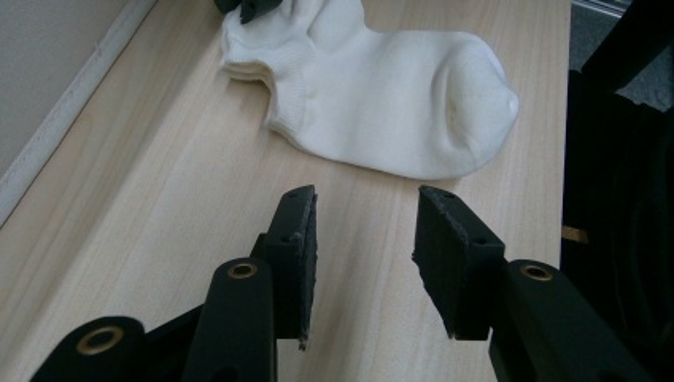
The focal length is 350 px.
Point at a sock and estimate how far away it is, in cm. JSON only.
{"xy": [395, 102], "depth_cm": 18.4}
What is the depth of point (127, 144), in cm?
16.2
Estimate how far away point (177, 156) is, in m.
0.163
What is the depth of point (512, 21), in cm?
21.5
